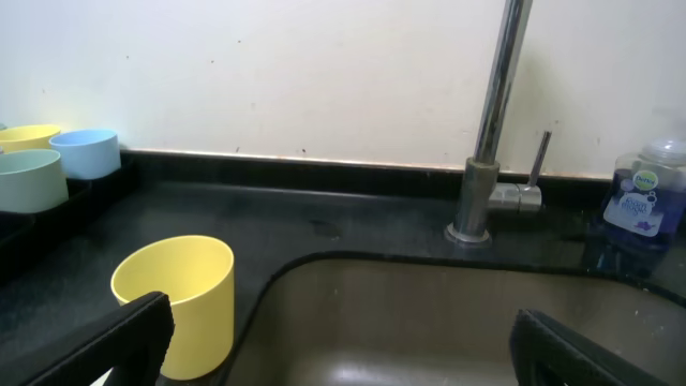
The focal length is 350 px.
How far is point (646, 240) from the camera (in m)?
0.44
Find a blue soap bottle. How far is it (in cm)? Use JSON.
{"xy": [643, 198], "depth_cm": 42.9}
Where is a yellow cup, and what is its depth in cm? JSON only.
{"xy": [176, 290], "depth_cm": 27.8}
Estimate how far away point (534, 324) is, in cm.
8.8
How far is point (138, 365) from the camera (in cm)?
8.5
